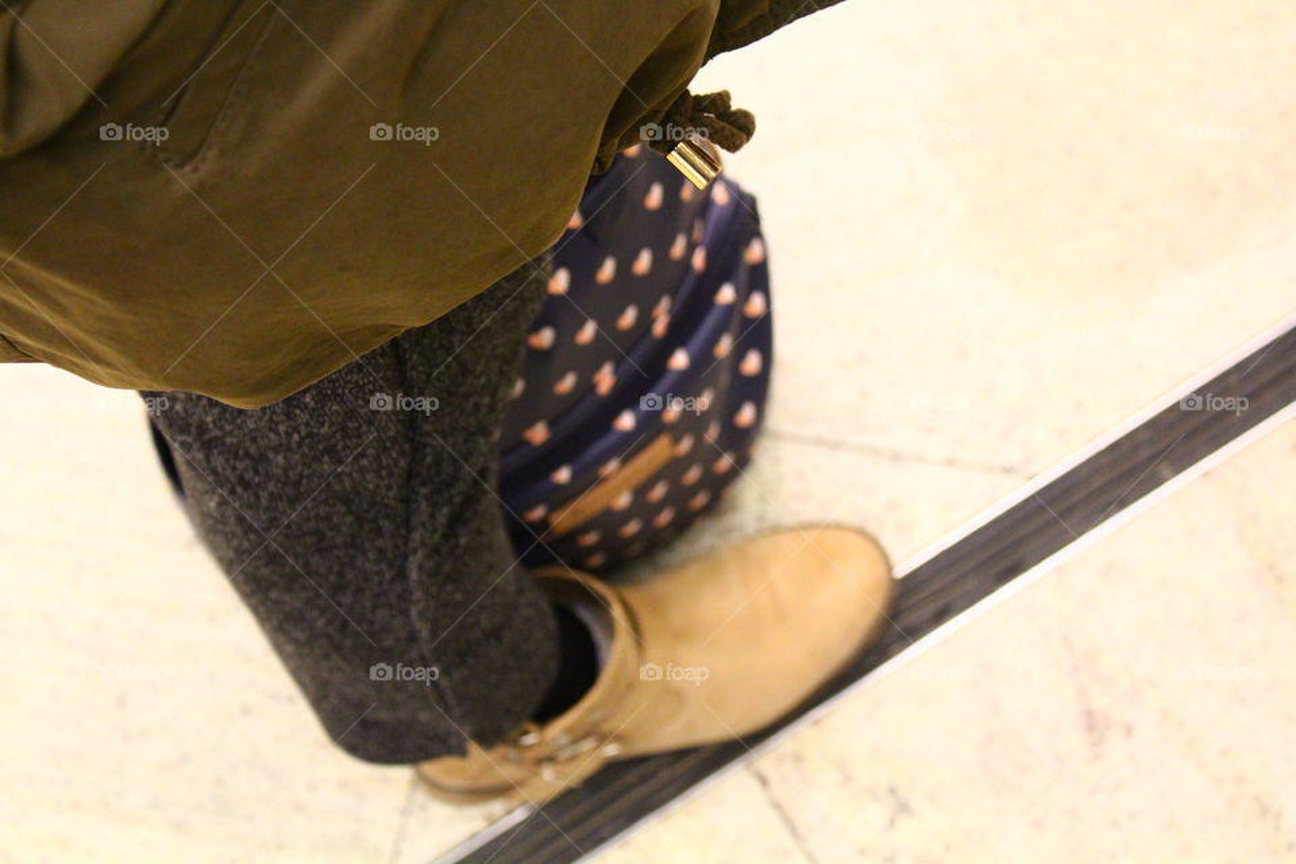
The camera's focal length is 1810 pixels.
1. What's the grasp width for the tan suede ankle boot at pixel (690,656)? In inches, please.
Somewhere near 4.0 in.
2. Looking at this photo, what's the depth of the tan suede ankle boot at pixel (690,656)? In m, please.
Roughly 1.006 m.
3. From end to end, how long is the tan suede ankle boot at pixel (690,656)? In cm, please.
About 28.7 cm.
